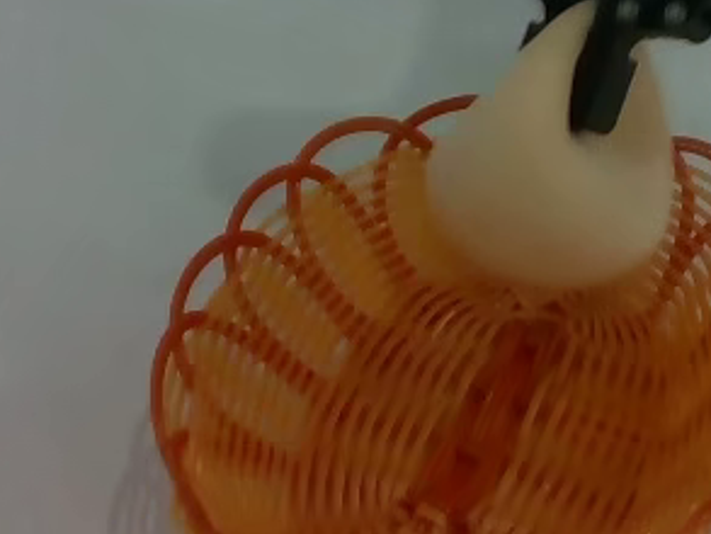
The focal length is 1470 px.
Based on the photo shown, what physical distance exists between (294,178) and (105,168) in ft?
0.349

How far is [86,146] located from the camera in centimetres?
45.1

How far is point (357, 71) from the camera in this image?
490mm

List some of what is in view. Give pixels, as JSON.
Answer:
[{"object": "pastry", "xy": [539, 197]}]

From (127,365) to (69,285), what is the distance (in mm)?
36

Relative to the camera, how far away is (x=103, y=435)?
1.176 feet

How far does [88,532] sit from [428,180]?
11.0cm

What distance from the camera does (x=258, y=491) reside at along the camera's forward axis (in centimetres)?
31.8

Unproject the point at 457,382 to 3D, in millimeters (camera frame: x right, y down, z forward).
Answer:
(24, 28, 354)

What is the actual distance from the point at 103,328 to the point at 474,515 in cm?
11.8

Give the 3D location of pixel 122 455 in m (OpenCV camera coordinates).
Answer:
(-0.055, 0.044, 0.354)

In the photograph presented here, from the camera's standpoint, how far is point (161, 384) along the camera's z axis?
0.298 meters

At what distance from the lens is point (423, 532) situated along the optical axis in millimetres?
319

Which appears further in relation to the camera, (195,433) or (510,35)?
(510,35)

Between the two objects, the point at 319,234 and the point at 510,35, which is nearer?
the point at 319,234

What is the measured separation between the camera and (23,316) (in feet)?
1.280

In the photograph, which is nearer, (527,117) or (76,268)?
(527,117)

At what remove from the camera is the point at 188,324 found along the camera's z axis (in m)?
0.314
